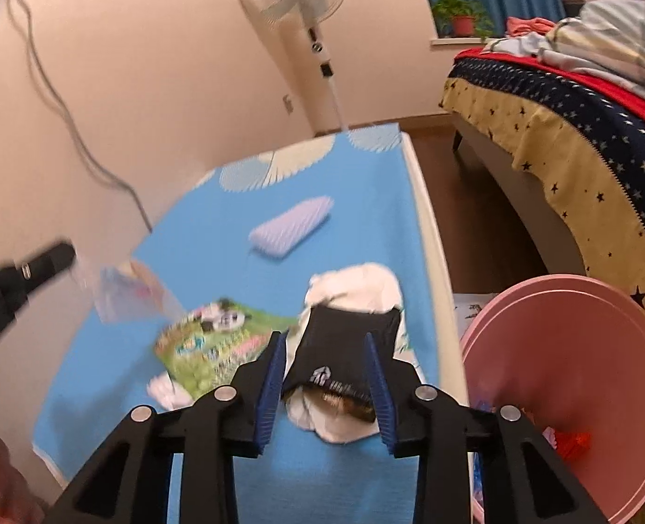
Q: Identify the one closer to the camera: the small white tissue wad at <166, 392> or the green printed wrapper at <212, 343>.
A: the small white tissue wad
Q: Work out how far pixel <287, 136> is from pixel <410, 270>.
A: 111.6 cm
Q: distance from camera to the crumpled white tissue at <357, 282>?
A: 23.4 cm
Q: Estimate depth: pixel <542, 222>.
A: 40.1 cm
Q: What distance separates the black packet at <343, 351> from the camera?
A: 16.2 cm
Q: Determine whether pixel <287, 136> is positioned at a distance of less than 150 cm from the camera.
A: yes
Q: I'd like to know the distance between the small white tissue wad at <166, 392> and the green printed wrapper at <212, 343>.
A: 5.8 cm
